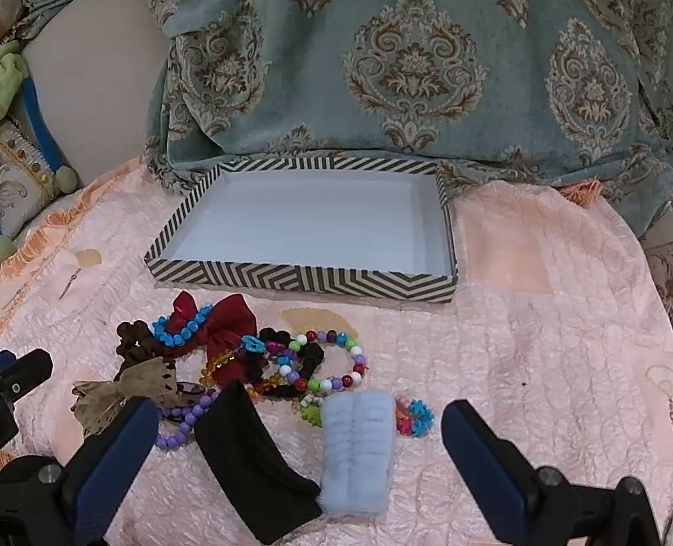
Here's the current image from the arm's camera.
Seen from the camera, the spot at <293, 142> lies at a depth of fifty centimetres.
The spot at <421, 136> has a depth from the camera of forty-seven centimetres.
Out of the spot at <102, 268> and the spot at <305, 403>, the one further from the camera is the spot at <102, 268>.
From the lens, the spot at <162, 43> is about forty-nine centimetres away.
